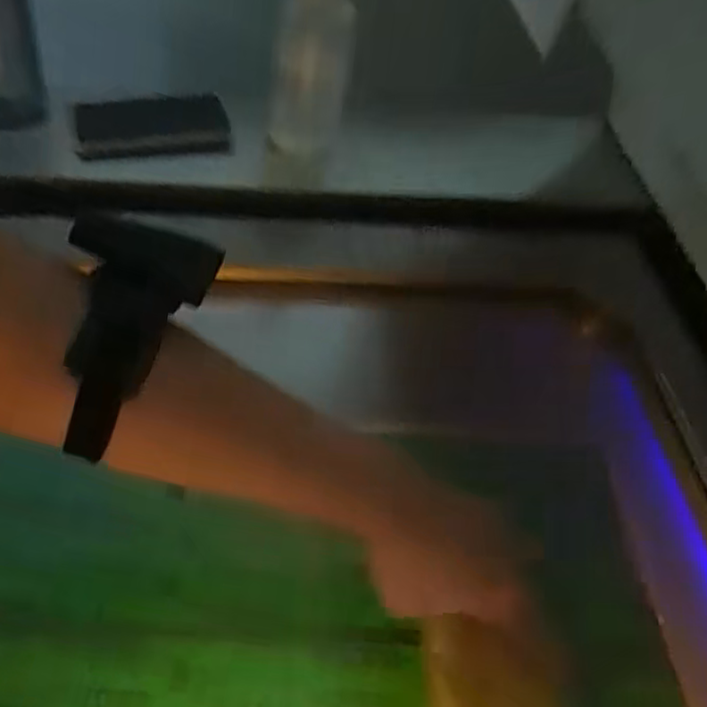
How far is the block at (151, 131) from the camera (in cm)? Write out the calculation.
Opposite edges: (73, 132), (230, 122)
Actual size ≈ 16.0 cm
Size in pixels = √((230 − 73)² + (132 − 122)²) = 157 px
Focal length ≈ 680 px
Distance = focal length × actual size / size in pixels = 680 × 16.0 / 157 = 69.3 cm
